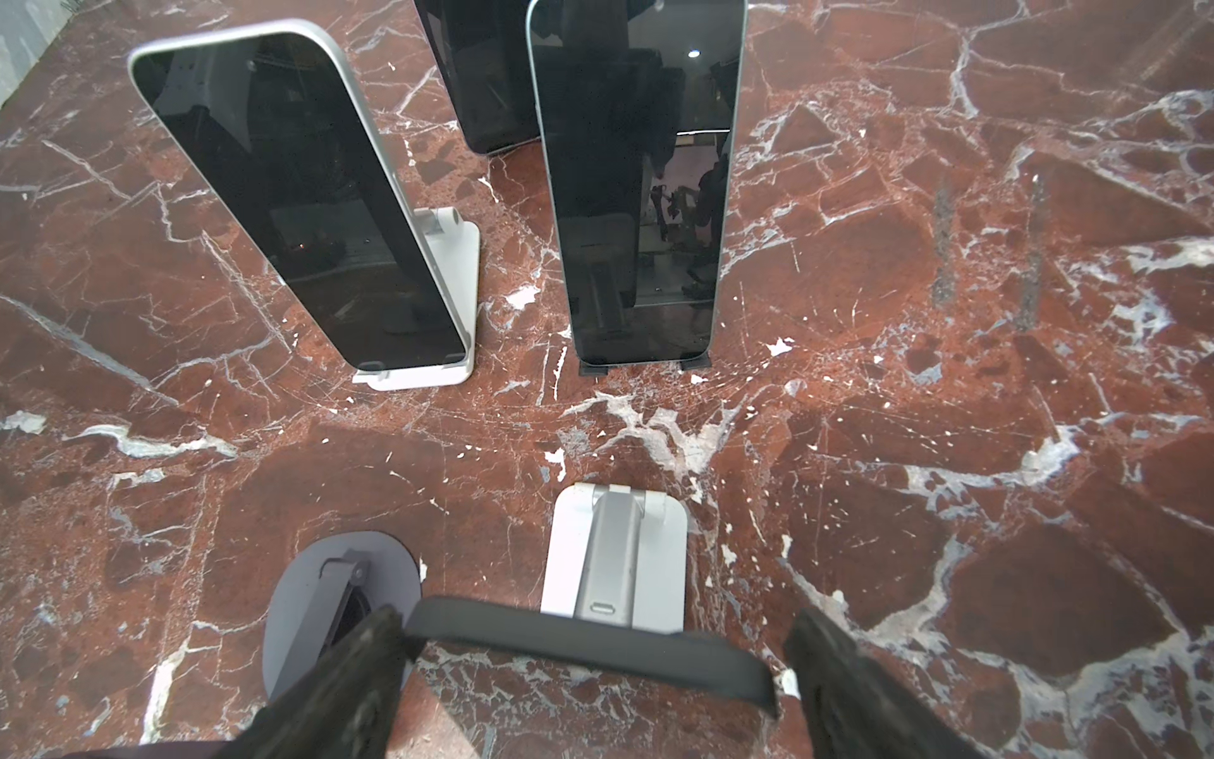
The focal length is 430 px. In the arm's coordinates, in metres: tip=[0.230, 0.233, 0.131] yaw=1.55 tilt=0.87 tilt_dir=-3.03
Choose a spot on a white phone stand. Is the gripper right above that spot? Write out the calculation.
White phone stand: at (617, 546)
Where the gripper would land: (586, 627)
Gap right in the picture ≈ 0.000 m
Gap up in the picture ≈ 0.020 m
Picture right, in the arm's axes = (cos(yaw), sin(yaw)) = (cos(1.55), sin(1.55)) = (0.021, 1.000)
Picture up, in the arm's axes = (-sin(yaw), cos(yaw)) = (-1.000, 0.021)
Move = gap right × picture right + gap up × picture up = 0.000 × (0.021, 1.000) + 0.020 × (-1.000, 0.021) = (-0.020, 0.000) m
Goal = tip + move = (0.230, 0.233) + (-0.020, 0.000) = (0.210, 0.233) m
Distance to move = √((-0.020)² + 0.000²) = 0.02000 m
Lined up (within 0.02 m)? 0.02000 ≥ 0.02, so no
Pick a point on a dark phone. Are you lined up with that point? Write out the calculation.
Dark phone: at (250, 98)
Where the gripper would land: (586, 627)
Gap right in the picture ≈ -0.112 m
Gap up in the picture ≈ 0.152 m
Picture right, in the arm's axes = (cos(yaw), sin(yaw)) = (cos(1.55), sin(1.55)) = (0.021, 1.000)
Picture up, in the arm's axes = (-sin(yaw), cos(yaw)) = (-1.000, 0.021)
Move = gap right × picture right + gap up × picture up = -0.112 × (0.021, 1.000) + 0.152 × (-1.000, 0.021) = (-0.154, -0.109) m
Goal = tip + move = (0.230, 0.233) + (-0.154, -0.109) = (0.076, 0.124) m
Distance to move = √((-0.154)² + (-0.109)²) = 0.189 m
Lined up (within 0.02 m)? 0.189 ≥ 0.02, so no
